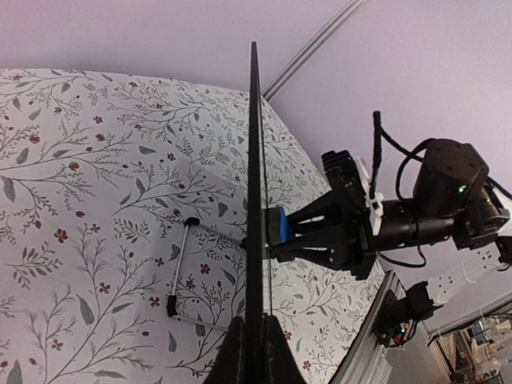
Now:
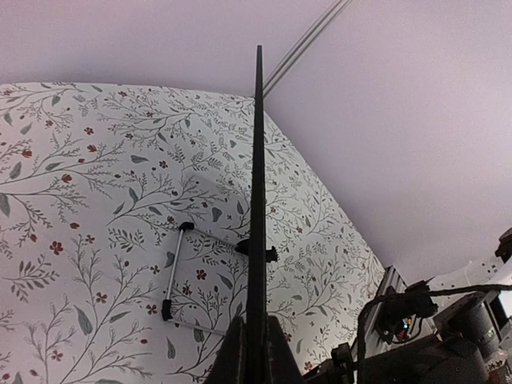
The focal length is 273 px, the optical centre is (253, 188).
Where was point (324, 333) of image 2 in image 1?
[323, 333]
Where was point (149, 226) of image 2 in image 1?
[155, 218]
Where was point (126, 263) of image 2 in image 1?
[131, 254]
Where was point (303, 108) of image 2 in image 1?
[311, 108]
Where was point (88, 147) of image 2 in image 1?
[96, 136]
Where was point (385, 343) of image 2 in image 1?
[382, 346]
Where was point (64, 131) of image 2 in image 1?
[73, 119]
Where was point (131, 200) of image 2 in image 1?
[138, 191]
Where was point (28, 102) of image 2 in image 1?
[37, 88]
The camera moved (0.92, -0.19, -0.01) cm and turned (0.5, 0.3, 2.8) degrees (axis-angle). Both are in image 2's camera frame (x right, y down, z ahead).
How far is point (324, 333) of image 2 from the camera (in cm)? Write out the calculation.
Match in image 1: (323, 333)
Lens distortion: too large to triangulate
Estimated depth ≈ 43.0 cm
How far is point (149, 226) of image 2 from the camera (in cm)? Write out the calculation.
Match in image 1: (155, 218)
Lens distortion: too large to triangulate
Estimated depth ≈ 36.1 cm
